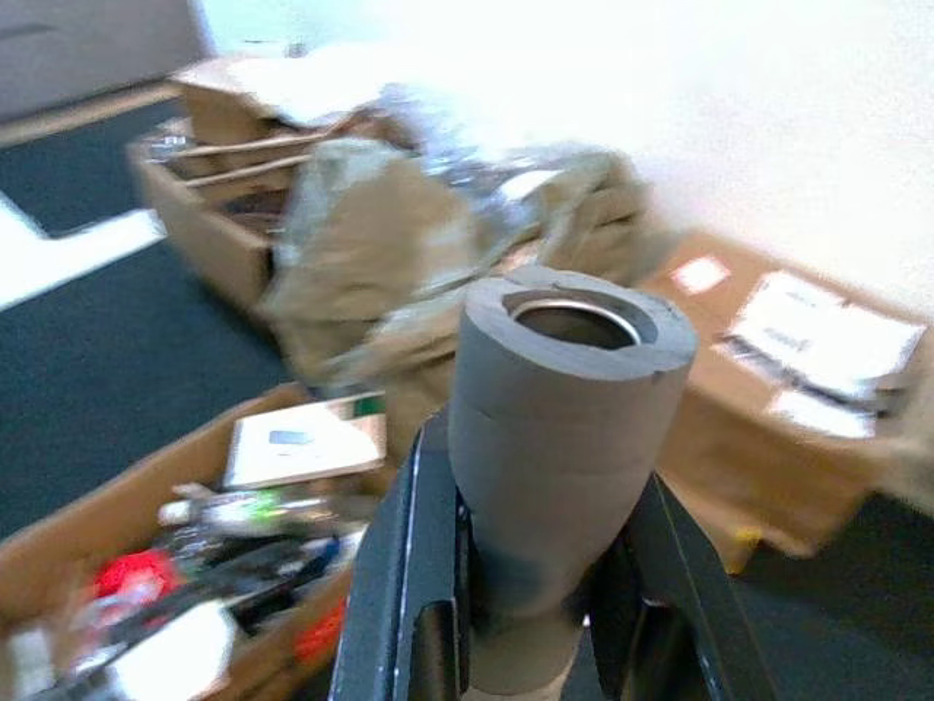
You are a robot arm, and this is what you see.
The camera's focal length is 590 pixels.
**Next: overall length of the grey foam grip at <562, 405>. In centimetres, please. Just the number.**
4.7

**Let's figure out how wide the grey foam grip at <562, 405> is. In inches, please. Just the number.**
0.9

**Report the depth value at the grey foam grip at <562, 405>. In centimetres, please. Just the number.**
5.8

